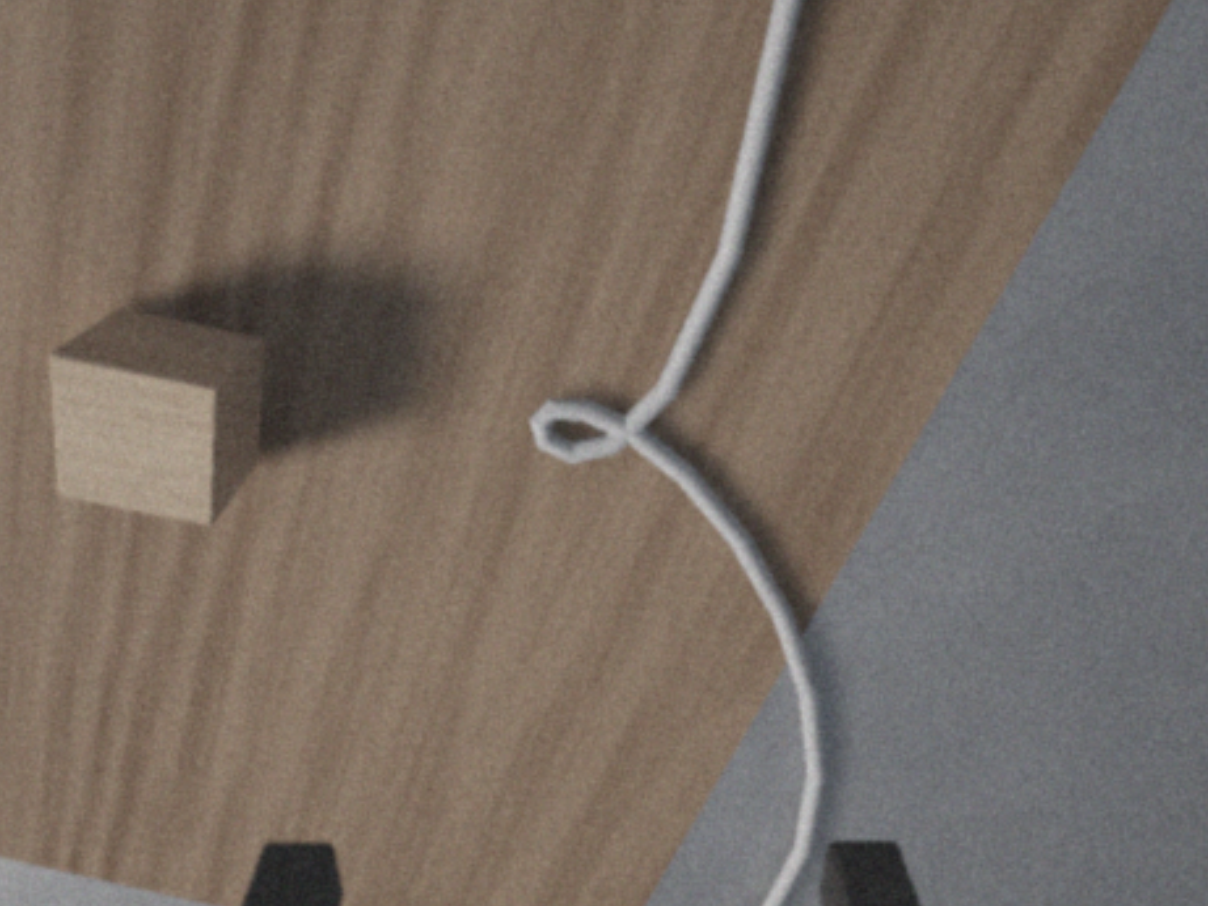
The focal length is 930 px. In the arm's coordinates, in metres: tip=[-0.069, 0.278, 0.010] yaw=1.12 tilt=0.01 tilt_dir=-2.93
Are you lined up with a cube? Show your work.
Cube: pixel (155, 415)
Where the gripper would land: (585, 524)
Gap right in the picture ≈ -0.079 m
Gap up in the picture ≈ 0.039 m
Picture right, in the arm's axes = (cos(yaw), sin(yaw)) = (cos(1.12), sin(1.12)) = (0.436, 0.900)
Picture up, in the arm's axes = (-sin(yaw), cos(yaw)) = (-0.900, 0.436)
Move = gap right × picture right + gap up × picture up = -0.079 × (0.436, 0.900) + 0.039 × (-0.900, 0.436) = (-0.070, -0.054) m
New position = tip + move = (-0.069, 0.278) + (-0.070, -0.054) = (-0.139, 0.224) m
Length of the move = √((-0.070)² + (-0.054)²) = 0.088 m
Lined up (within 0.02 m)? 0.088 ≥ 0.02, so no
